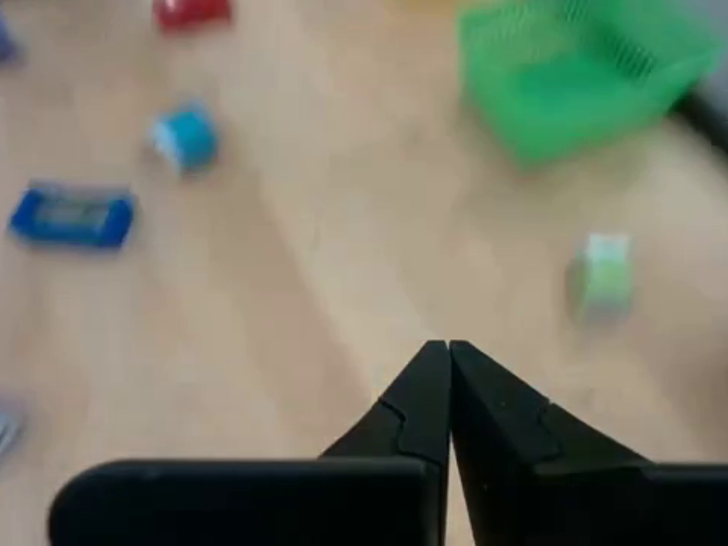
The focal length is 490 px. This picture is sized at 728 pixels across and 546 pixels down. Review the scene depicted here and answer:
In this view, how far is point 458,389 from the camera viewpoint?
8.3 cm

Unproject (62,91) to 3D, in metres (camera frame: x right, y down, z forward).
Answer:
(-0.224, -0.135, 0.382)

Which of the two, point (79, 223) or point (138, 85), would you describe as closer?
point (79, 223)

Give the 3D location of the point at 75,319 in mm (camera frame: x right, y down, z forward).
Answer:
(-163, 26, 290)

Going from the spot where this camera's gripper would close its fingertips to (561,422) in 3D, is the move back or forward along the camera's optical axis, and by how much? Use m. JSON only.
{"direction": "back", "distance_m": 0.042}

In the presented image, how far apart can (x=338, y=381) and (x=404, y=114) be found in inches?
8.03

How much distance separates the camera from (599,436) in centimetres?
6.2

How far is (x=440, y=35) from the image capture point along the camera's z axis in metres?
0.41

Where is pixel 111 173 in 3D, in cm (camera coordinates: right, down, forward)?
(-16.9, -6.7, 34.2)

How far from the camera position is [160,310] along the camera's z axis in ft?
0.95

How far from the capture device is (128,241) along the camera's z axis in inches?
12.37

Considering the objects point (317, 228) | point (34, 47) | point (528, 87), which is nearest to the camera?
point (317, 228)

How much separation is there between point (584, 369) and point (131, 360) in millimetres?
249

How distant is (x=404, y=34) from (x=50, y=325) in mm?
331

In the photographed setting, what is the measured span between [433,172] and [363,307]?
111 millimetres

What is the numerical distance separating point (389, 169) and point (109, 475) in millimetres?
315

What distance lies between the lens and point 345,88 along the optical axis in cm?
37.7

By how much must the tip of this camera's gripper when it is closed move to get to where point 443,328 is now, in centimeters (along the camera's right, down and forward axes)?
(2.8, 1.2, 17.1)

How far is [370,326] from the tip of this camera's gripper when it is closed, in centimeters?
17.4

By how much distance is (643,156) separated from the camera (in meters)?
0.34

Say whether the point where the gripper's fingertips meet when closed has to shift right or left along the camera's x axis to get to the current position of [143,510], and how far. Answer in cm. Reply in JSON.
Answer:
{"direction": "left", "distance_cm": 3.4}

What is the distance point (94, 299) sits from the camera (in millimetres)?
296

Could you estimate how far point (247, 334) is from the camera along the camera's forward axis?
282 mm

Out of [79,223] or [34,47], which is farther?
[34,47]

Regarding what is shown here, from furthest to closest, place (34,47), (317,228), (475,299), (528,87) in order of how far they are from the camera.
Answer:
(34,47) → (528,87) → (317,228) → (475,299)

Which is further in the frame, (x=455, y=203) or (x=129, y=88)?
(x=129, y=88)

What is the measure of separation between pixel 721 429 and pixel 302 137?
0.31 m
